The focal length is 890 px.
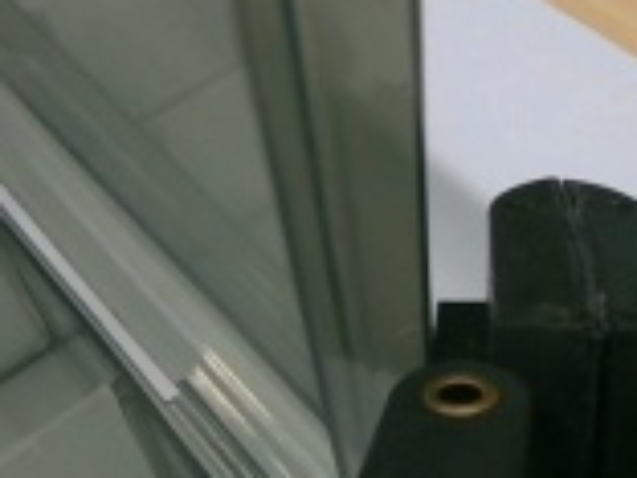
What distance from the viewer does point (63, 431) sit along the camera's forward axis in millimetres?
140

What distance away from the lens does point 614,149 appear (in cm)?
22.5

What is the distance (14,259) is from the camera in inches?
6.90

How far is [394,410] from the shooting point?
0.223 feet

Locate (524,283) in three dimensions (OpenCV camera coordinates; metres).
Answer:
(0.019, 0.004, 0.082)

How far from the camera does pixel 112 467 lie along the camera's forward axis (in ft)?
0.50

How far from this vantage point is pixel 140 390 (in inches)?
5.47

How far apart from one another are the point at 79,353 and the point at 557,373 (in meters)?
0.14

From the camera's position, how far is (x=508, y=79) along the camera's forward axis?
0.806ft

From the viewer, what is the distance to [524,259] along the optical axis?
0.281 ft

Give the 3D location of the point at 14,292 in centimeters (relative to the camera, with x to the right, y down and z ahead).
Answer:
(-5.7, 1.0, 18.5)

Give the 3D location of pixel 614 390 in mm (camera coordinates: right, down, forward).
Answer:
(26, 13, 74)

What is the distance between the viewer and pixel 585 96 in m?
0.24
